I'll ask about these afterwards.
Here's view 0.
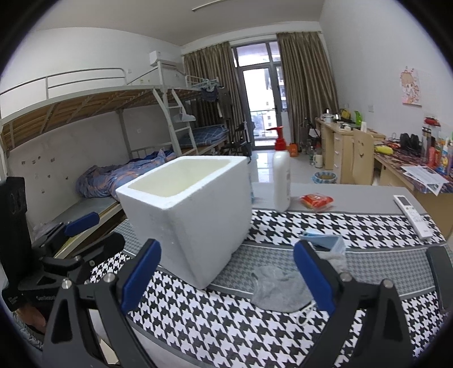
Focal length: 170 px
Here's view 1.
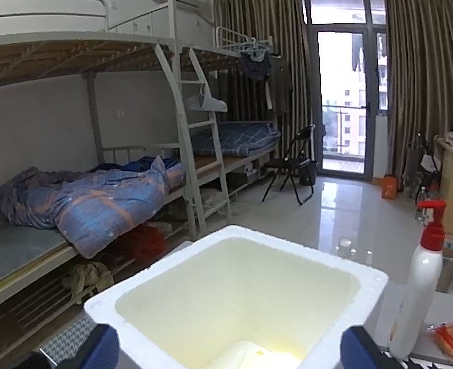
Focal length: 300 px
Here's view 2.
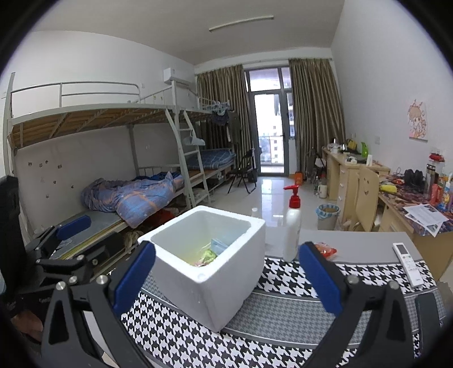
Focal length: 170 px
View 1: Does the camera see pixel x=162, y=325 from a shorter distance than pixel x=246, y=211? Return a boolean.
true
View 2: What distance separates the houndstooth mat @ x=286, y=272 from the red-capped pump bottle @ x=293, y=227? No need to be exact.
12 cm
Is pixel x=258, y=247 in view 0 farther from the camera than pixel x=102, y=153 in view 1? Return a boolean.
false
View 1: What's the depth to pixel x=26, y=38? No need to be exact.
102 cm
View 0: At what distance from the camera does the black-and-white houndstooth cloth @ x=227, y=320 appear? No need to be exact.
19 cm
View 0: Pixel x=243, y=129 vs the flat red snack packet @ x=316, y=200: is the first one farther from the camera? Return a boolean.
true
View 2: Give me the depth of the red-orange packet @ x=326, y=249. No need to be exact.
39 cm
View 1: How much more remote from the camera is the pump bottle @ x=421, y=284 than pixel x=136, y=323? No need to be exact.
4 cm
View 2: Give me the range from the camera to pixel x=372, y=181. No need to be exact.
81 cm
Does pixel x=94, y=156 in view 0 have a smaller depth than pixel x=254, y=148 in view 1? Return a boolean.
true
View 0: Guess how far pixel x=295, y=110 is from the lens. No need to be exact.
312 cm
